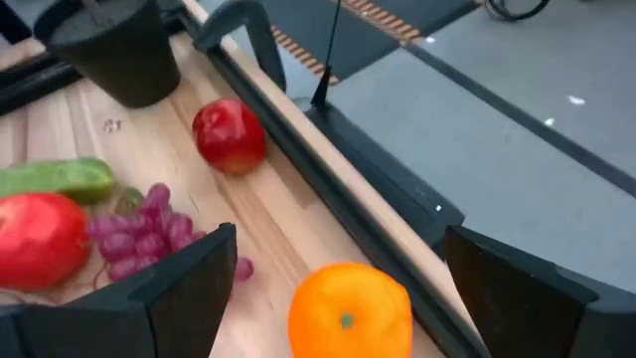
1. How wide is the red apple, so I know how far to open the claw? Use cm.
5.8
2. Find the distance between the cucumber at (55, 178) and the grapes at (139, 236). Use cm.
12.3
3. Which one is closer to the lens, the red apple or the grapes, in this image?
grapes
4. Which sits closer to the camera, the orange or the plant pot, in this frame?
orange
5. Give an estimate of the distance between the orange at (350, 310) and the plant pot at (109, 50). Use cm.
31.6
6. Measure the black frame rail at (309, 168) to the red apple at (229, 136), straight line. Use cm.
7.2
